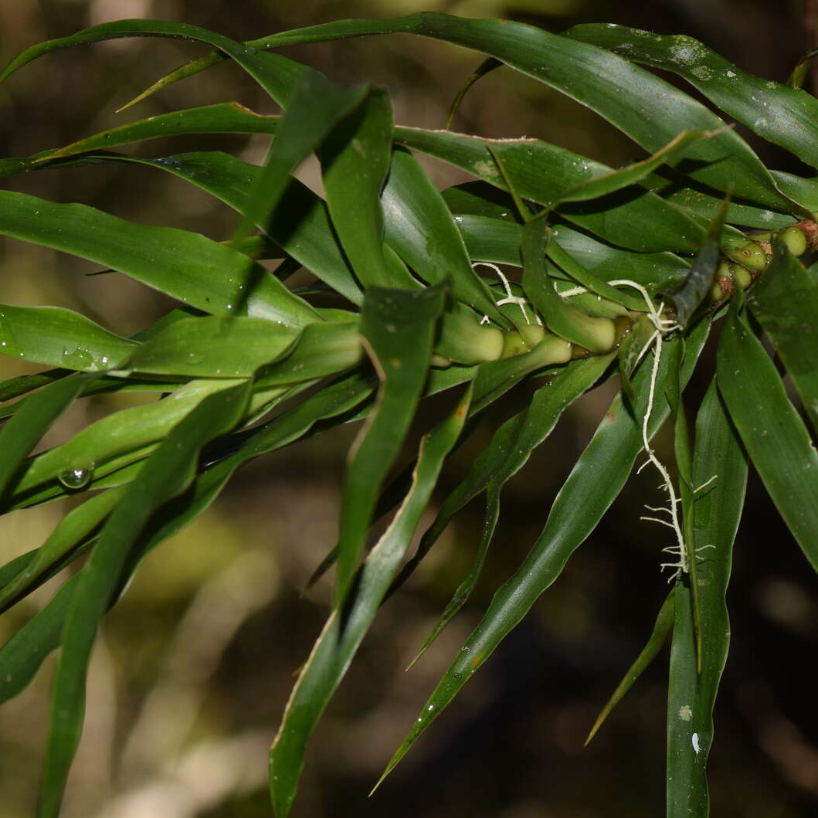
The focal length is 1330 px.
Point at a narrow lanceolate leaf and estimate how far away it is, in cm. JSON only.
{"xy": [80, 238], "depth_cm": 27.9}
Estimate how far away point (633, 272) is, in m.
0.30
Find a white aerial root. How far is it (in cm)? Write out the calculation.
Position in the image: (648, 449)
Endpoints: (639, 282), (673, 579)
Span in pixels = √((673 - 639)² + (579 - 282)²) = 299 px
Actual span ≈ 6.6 cm
Depth = focal length × actual span / span in pixels = 1330 × 6.6 / 299 = 29.4 cm
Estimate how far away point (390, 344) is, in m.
0.24
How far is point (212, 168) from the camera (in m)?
0.30
